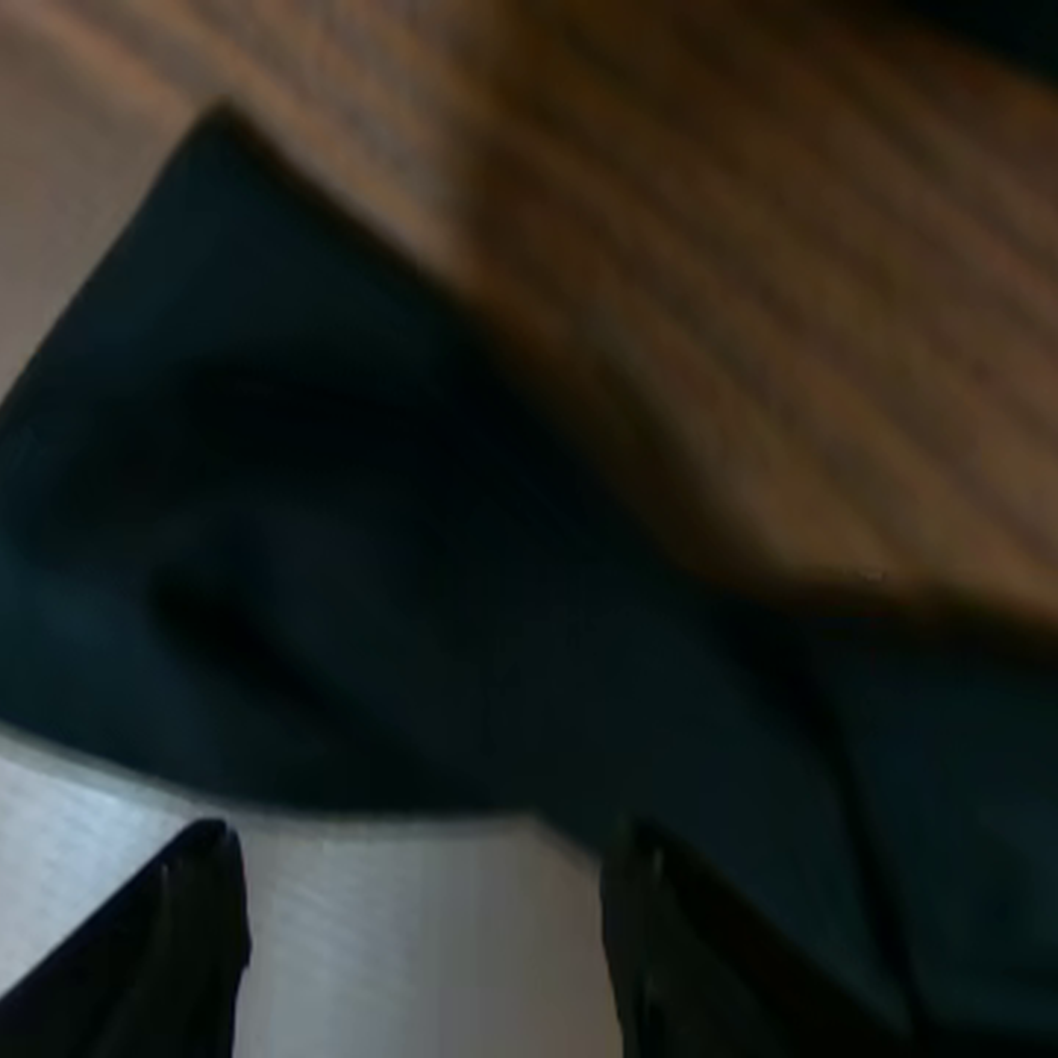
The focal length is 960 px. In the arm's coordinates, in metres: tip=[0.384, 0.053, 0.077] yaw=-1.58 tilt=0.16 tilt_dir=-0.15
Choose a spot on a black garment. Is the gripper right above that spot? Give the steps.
Black garment: at (310, 598)
Spot straight below the gripper: (409, 578)
Offset right in the picture: about -0.018 m
Offset up in the picture: about -0.004 m
Picture right, in the arm's axes = (cos(yaw), sin(yaw)) = (cos(-1.58), sin(-1.58)) = (-0.009, -1.000)
Picture up, in the arm's axes = (-sin(yaw), cos(yaw)) = (1.000, -0.009)
Move = offset right * picture right + offset up * picture up = -0.018 * (-0.009, -1.000) + (-0.004) * (1.000, -0.009) = (-0.004, 0.018) m
Target = tip + move = (0.384, 0.053) + (-0.004, 0.018) = (0.380, 0.071) m
Distance to move = sqrt((-0.004)^2 + 0.018^2) = 0.018 m
Lined up (within 0.02 m)? 0.018 < 0.02, so yes
